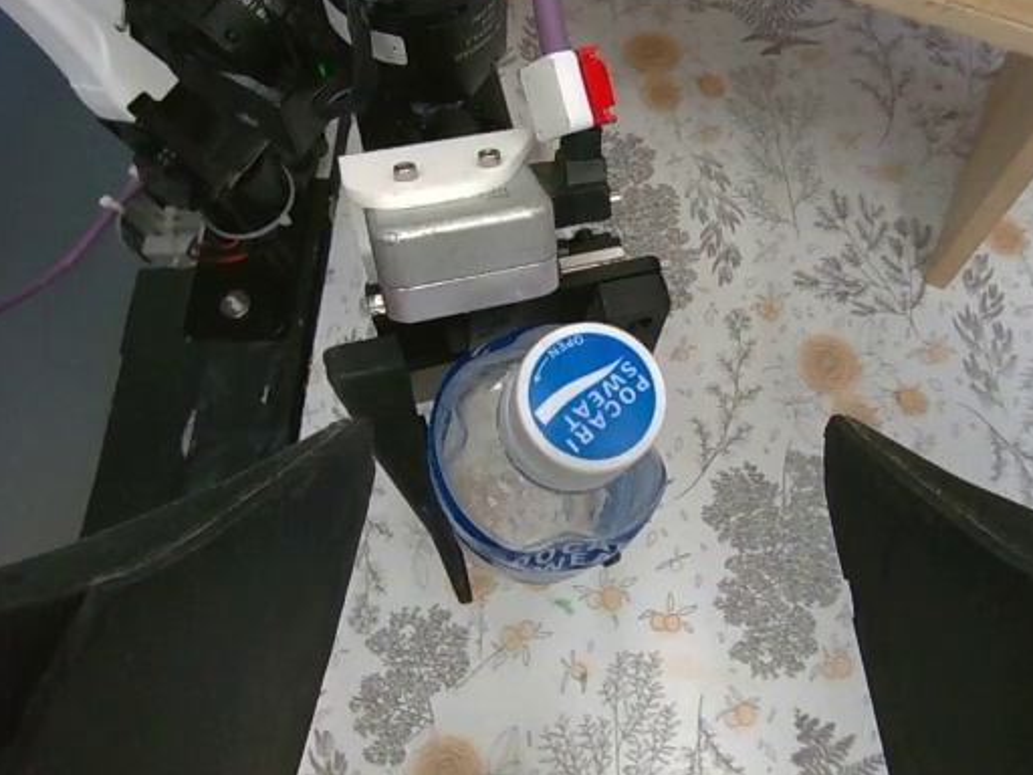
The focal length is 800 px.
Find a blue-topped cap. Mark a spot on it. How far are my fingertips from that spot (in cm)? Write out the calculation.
Where the fingertips would meet: pixel (596, 438), depth: about 14.9 cm
Blue-topped cap: pixel (584, 408), depth: about 14.9 cm
Ahead = object depth - fingertip depth = 14.9 - 14.9 = 0.0 cm
Right of the fingertips: about -0.2 cm
Down from the fingertips: about -0.5 cm
Straight-line distance = sqrt(ahead^2 + right^2 + down^2) = sqrt(0.0^2 + (-0.2)^2 + (-0.5)^2) = 0.5 cm
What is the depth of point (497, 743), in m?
0.426
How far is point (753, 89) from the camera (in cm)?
59.5
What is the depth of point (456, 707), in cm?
43.3
